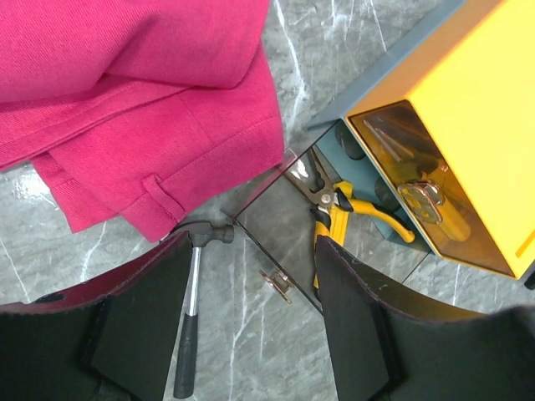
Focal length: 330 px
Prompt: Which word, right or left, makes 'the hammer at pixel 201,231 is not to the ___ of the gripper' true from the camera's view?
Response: Right

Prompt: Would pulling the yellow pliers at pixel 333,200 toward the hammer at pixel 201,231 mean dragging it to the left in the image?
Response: Yes

